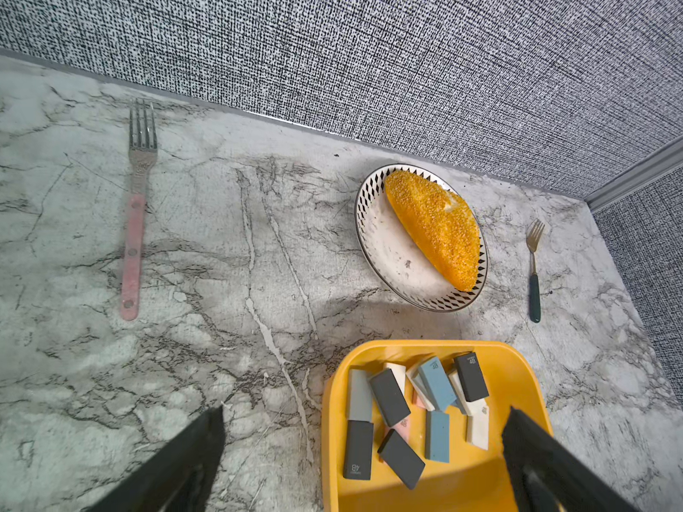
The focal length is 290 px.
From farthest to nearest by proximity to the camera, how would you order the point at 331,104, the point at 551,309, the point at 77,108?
the point at 551,309 → the point at 331,104 → the point at 77,108

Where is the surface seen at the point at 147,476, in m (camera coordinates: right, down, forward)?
(-0.047, 0.050, 0.072)

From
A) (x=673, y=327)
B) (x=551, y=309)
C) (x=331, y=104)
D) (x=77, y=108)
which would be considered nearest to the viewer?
(x=77, y=108)

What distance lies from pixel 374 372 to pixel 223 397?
143mm

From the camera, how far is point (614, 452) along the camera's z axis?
383mm

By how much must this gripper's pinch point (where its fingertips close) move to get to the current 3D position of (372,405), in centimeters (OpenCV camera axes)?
(2.7, 9.0, 19.2)

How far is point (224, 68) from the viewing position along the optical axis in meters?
0.361

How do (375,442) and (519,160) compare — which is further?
(519,160)

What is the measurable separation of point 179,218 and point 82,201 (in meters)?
0.077

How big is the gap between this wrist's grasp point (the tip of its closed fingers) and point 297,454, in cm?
20.0

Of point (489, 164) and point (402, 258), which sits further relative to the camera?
point (489, 164)

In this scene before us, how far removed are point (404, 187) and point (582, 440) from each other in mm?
407

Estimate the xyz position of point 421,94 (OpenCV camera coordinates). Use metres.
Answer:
(0.119, -0.221, 0.415)

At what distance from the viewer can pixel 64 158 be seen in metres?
0.282

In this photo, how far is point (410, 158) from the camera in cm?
45.8

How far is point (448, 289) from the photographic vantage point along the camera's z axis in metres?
0.371

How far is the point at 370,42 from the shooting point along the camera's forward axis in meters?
0.356

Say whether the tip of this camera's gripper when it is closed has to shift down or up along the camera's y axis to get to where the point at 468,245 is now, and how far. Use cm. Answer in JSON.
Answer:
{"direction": "up", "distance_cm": 6.3}

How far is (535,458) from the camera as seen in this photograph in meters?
0.070

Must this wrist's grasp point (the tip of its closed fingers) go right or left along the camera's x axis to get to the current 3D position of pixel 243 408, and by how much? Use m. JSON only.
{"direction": "left", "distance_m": 0.091}

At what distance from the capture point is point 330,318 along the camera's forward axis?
312 mm

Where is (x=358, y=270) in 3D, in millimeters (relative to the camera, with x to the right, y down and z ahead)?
(22, 17, 348)

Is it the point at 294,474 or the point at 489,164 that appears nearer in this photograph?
the point at 294,474

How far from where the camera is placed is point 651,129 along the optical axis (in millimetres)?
521

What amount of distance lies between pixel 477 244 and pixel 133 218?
36.5 centimetres

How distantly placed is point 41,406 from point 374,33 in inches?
17.85

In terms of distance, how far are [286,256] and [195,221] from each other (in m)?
0.096
